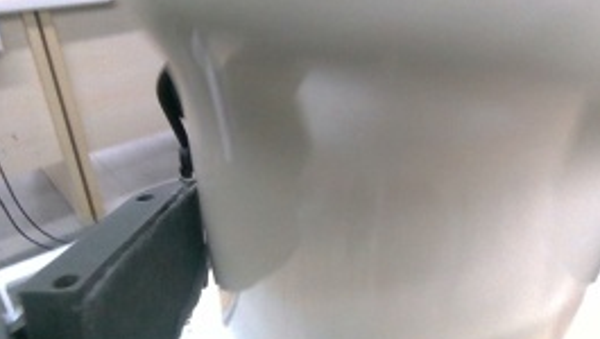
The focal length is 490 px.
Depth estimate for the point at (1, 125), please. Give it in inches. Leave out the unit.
53.3

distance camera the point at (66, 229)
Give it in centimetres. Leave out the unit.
158.0

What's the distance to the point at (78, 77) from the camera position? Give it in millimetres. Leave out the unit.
1399

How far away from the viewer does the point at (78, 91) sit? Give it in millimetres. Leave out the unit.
1415

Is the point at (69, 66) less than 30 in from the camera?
no

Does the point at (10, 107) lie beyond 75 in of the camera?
no

